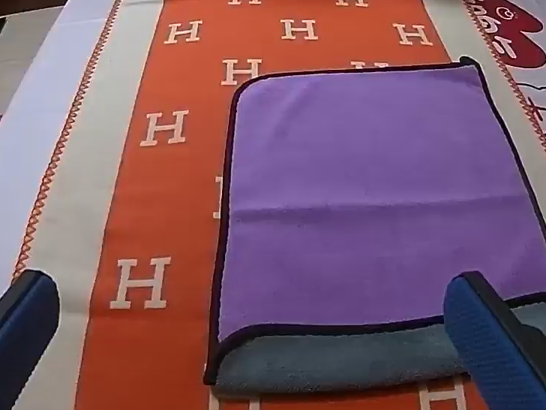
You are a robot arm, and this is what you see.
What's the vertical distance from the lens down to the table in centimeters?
33 centimetres
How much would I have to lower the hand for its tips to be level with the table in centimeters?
21 centimetres
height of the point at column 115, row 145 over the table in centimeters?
0 centimetres
